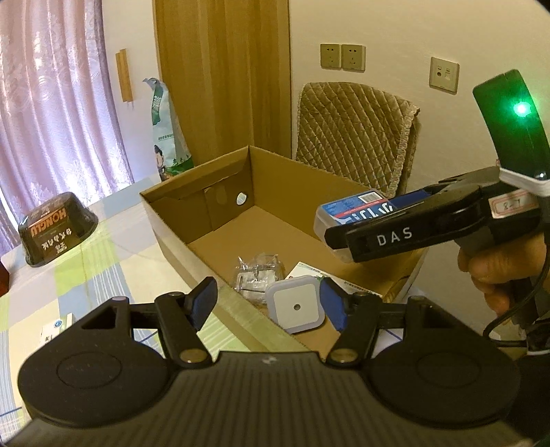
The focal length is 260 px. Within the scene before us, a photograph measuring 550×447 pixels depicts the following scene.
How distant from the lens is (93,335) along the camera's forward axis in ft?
0.187

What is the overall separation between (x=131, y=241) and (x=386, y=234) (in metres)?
0.457

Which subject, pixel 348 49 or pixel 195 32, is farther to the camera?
pixel 348 49

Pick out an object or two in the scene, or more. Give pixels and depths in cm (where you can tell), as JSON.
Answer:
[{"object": "white square night light", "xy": [295, 306], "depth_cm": 27.9}, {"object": "clear plastic packet", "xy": [256, 279]}, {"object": "open cardboard box", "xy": [220, 220], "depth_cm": 46.0}, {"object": "checked tablecloth", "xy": [102, 261], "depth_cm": 39.6}, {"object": "dark noodle bowl", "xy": [57, 230], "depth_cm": 39.1}]

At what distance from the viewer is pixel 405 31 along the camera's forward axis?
49.6 cm

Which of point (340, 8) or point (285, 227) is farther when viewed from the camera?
point (340, 8)

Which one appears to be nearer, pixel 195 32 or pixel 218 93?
pixel 195 32

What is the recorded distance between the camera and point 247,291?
32.6cm

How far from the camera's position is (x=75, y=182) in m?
1.115

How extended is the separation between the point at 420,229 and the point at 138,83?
3.048 ft

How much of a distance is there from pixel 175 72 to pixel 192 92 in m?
0.082

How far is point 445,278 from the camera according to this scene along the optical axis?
764mm

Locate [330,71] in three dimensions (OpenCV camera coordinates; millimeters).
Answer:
(189, -507, 744)

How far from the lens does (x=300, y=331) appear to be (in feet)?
0.922

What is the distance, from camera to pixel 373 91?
0.633m

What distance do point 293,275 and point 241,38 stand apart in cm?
72.9

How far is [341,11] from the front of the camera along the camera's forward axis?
1.919 ft

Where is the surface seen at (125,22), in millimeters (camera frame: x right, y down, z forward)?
(-530, -716, 585)
